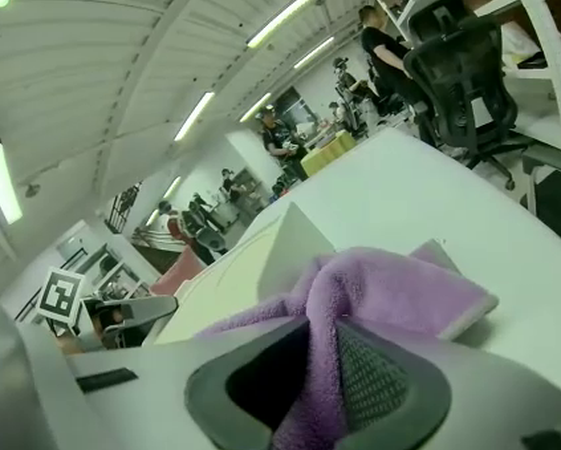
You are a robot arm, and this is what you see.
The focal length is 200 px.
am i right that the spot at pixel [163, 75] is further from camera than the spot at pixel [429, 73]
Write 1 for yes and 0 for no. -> 1
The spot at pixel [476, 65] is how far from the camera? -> About 0.49 m.
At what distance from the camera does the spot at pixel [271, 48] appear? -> That's 3.59 m.
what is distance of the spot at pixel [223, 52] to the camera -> 2.84 m, roughly.
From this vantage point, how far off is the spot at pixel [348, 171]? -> It's 0.48 m away.
